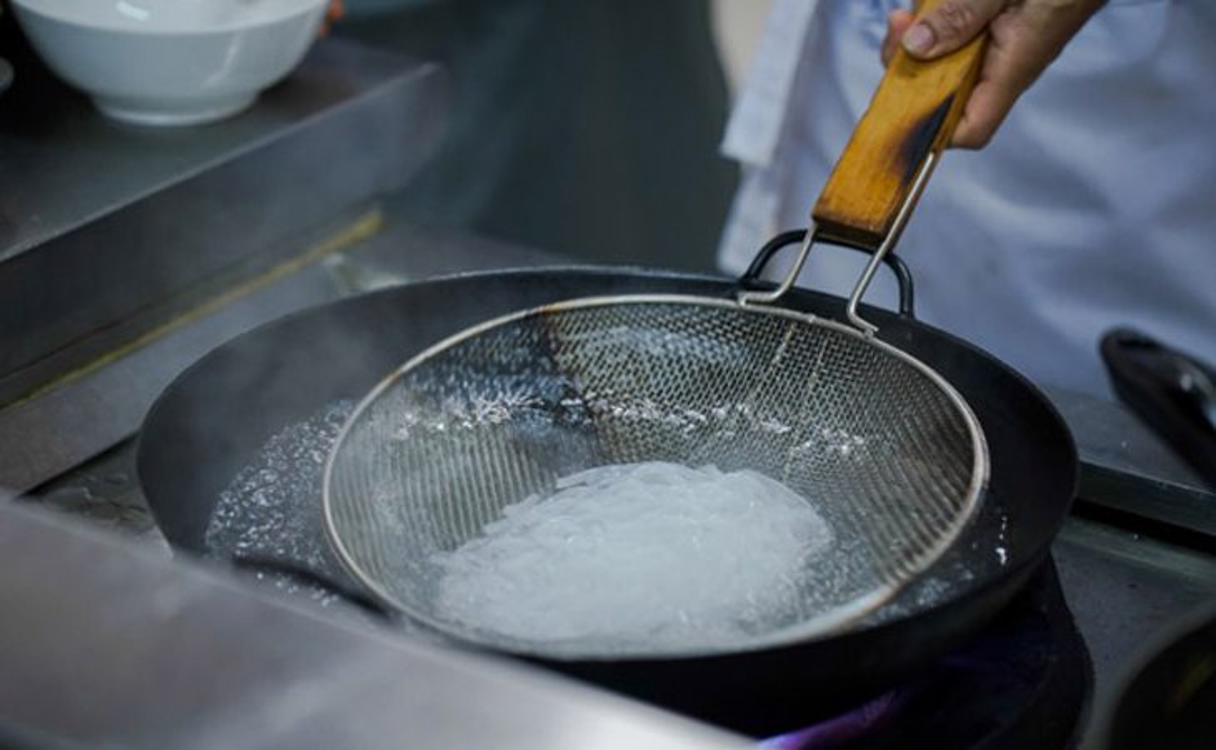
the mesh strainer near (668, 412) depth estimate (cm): 101.9
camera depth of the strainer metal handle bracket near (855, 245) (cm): 96.6
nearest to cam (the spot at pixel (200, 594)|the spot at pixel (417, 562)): spot at pixel (200, 594)
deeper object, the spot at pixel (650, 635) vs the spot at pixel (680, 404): spot at pixel (680, 404)
